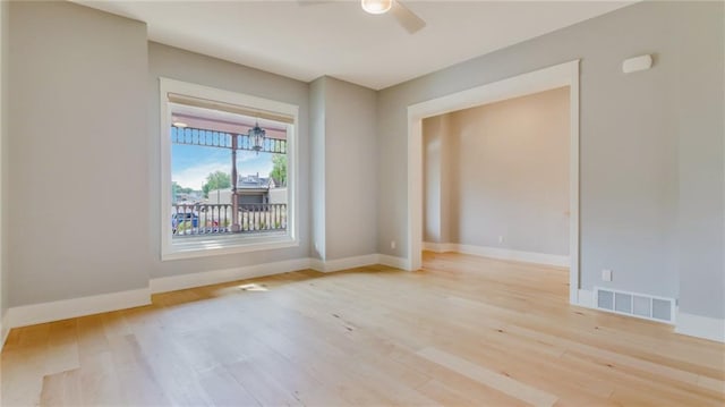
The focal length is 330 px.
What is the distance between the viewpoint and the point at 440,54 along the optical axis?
4.14 m

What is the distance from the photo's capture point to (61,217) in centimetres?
297

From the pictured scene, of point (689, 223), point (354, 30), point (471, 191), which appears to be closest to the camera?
point (689, 223)

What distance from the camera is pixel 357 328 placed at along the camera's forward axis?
2760mm

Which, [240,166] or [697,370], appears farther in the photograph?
[240,166]

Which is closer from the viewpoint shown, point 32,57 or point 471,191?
point 32,57

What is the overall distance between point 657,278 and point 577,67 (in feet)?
7.05

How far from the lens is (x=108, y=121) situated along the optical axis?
10.5 feet

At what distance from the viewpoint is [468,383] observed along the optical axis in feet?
6.25

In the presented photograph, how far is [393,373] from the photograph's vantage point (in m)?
2.03

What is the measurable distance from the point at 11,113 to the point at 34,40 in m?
0.69

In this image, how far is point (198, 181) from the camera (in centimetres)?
475

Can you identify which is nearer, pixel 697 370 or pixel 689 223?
pixel 697 370

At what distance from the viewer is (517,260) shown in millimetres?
5918

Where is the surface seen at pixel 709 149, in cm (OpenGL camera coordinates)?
(270, 42, -254)

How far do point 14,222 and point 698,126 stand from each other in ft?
18.6

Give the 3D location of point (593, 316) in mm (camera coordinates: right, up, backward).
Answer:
(2130, -1046, -3020)

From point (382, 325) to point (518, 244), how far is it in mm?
4152

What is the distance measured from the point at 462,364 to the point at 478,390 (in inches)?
11.8

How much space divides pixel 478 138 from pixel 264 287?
4.96 meters

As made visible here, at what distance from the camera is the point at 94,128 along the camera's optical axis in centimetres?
313

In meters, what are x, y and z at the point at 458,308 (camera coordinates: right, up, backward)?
(0.96, -1.05, -3.26)

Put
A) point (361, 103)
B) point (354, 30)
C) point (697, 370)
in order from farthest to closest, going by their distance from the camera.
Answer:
1. point (361, 103)
2. point (354, 30)
3. point (697, 370)
